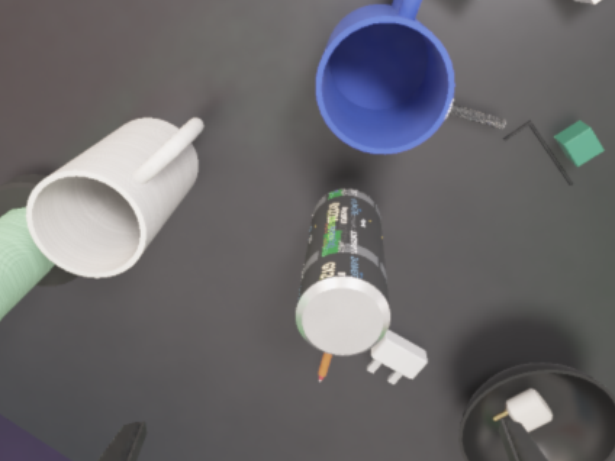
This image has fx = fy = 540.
Compared with the mug at pixel 386,71, the surface at 514,303 is farther from the lens by 3 inches.
The image puts the surface at 293,106 at a depth of 15 inches.
As the crow flies, the mug at pixel 386,71 to the bolt at pixel 476,116 is 3 inches.
Relative to the camera, the bolt at pixel 476,116 sits at a depth of 14 inches.
Looking at the can at pixel 344,276 and the surface at 469,71, the one further back is the surface at 469,71.
